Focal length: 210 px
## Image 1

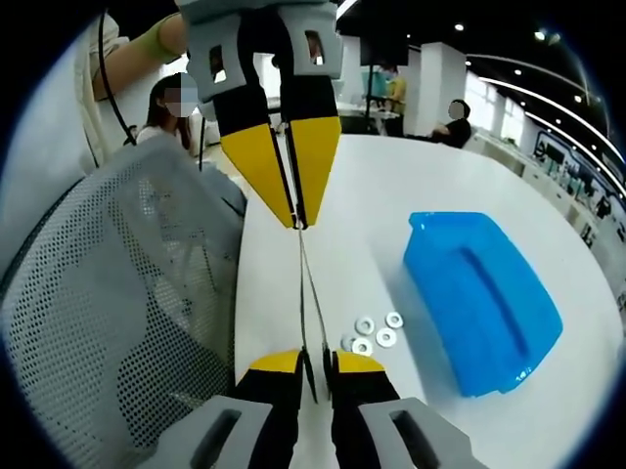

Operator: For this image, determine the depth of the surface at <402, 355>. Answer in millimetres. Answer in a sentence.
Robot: The depth of the surface at <402, 355> is 134 millimeters.
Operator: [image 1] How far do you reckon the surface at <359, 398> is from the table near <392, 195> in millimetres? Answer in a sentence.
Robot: The 3D distance between the surface at <359, 398> and the table near <392, 195> comes to 304 millimeters.
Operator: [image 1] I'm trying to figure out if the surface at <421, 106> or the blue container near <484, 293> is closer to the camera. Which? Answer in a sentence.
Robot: Of the surface at <421, 106> and the blue container near <484, 293>, the camera is closer to the blue container near <484, 293>.
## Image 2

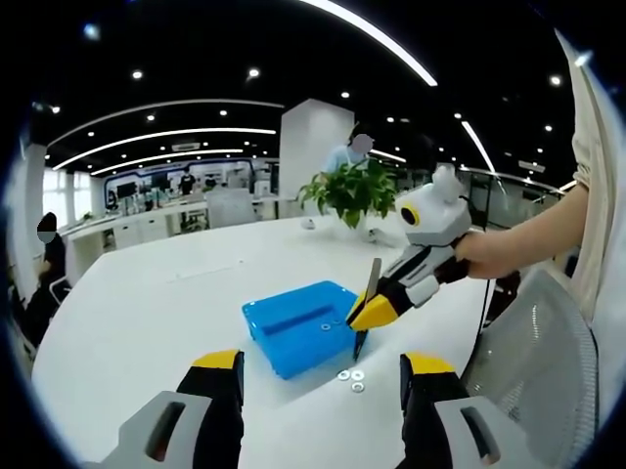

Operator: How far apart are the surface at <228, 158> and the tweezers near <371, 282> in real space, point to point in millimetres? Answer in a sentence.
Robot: The segment joining the surface at <228, 158> and the tweezers near <371, 282> has a length of 5482 millimeters.
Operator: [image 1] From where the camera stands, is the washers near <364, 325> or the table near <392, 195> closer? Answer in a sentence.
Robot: Depth-wise, of the washers near <364, 325> and the table near <392, 195>, the nearer is the washers.
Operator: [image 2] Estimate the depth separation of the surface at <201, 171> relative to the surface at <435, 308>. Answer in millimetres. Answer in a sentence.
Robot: Taking the surface at <435, 308> as the reference, the surface at <201, 171> is farther away by 3800 millimeters.
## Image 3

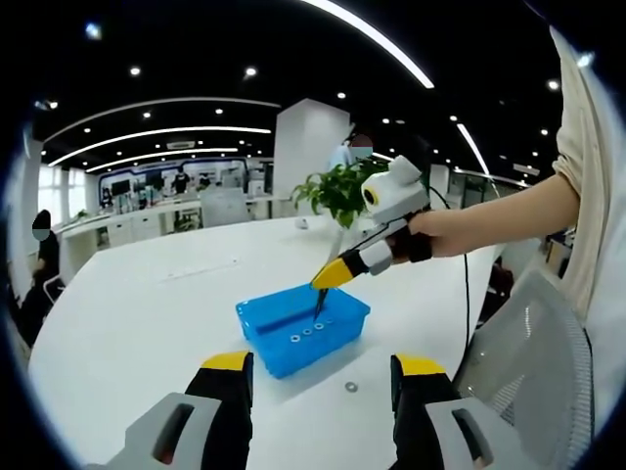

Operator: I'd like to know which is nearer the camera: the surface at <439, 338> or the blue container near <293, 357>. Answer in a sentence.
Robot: Between the surface at <439, 338> and the blue container near <293, 357>, the one that comes first in depth is the blue container near <293, 357>.
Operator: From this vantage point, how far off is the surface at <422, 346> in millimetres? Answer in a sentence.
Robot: The depth at the surface at <422, 346> is 280 millimeters.
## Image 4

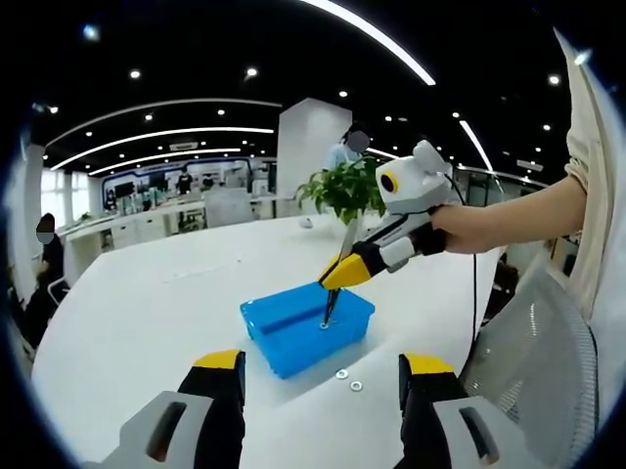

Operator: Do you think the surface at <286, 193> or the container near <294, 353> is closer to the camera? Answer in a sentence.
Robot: Of the surface at <286, 193> and the container near <294, 353>, the camera is closer to the container near <294, 353>.
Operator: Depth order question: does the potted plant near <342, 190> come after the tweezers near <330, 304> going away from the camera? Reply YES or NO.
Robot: YES
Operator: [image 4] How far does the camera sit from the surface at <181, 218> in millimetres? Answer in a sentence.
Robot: The surface at <181, 218> has a depth from the camera of 3591 millimeters.
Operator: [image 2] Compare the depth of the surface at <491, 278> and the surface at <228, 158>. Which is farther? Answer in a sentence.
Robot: Of the surface at <491, 278> and the surface at <228, 158>, the more remote from the camera is the surface at <228, 158>.
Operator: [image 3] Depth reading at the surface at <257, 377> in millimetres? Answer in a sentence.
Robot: The depth at the surface at <257, 377> is 218 millimeters.
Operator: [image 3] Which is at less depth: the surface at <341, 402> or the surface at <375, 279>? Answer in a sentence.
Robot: The nearer to the camera, of the surface at <341, 402> and the surface at <375, 279>, is the surface at <341, 402>.
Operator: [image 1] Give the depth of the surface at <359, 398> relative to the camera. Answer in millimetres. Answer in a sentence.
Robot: In camera coordinates, the surface at <359, 398> has a depth of 60 millimeters.
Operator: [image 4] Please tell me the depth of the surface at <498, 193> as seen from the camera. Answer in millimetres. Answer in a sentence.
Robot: The camera sees the surface at <498, 193> at a depth of 3514 millimeters.
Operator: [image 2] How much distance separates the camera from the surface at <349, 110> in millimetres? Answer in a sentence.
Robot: The range from the camera to the surface at <349, 110> is 2954 millimeters.
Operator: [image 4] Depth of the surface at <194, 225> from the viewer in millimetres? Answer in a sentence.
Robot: The estimated depth of the surface at <194, 225> from the camera is 3665 millimeters.
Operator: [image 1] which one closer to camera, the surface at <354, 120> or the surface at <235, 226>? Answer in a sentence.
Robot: From the camera's viewpoint, the closer of the surface at <354, 120> and the surface at <235, 226> is the surface at <235, 226>.
